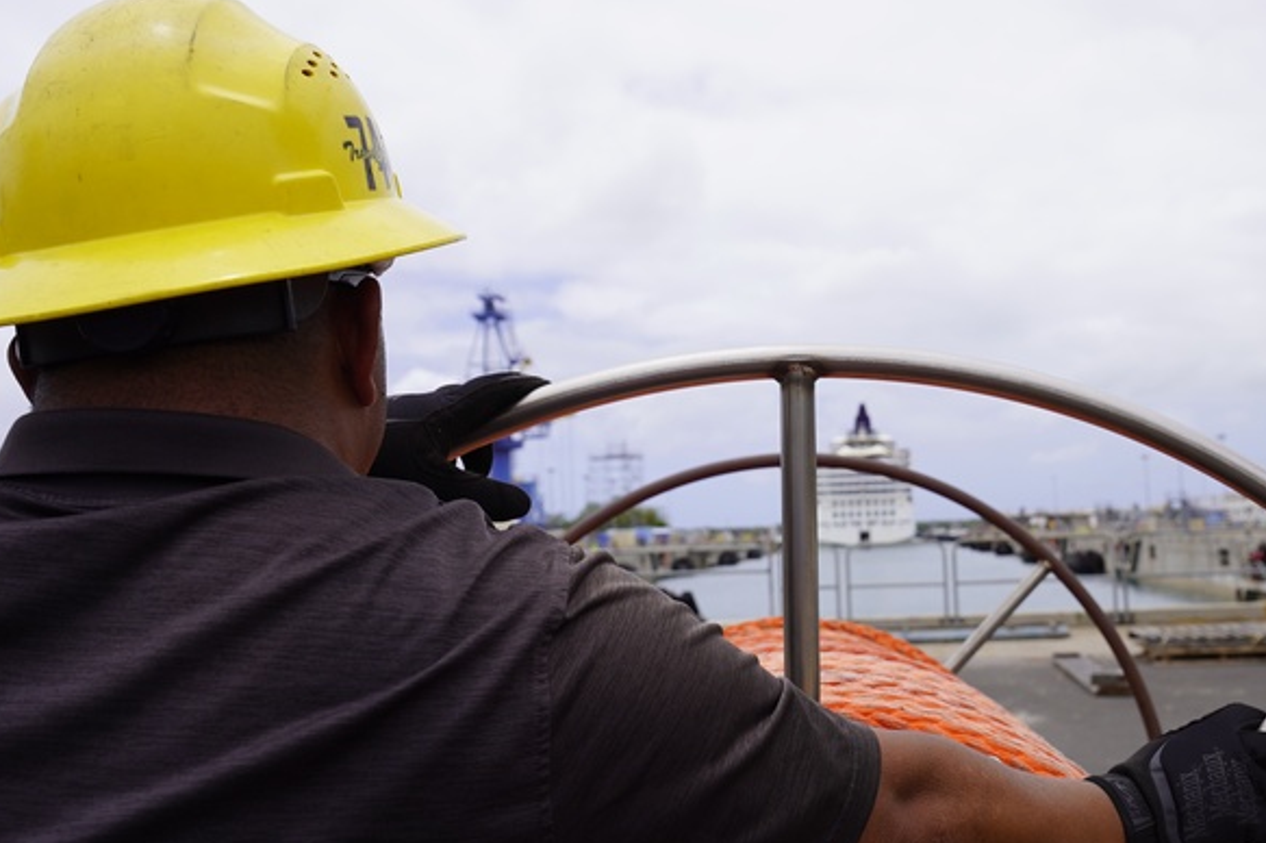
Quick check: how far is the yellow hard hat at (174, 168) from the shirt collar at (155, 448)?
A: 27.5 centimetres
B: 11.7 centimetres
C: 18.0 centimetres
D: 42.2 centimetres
C
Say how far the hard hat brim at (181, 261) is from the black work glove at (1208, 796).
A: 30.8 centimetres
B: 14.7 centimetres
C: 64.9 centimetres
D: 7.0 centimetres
C
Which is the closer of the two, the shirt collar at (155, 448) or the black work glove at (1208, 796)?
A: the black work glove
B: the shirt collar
B
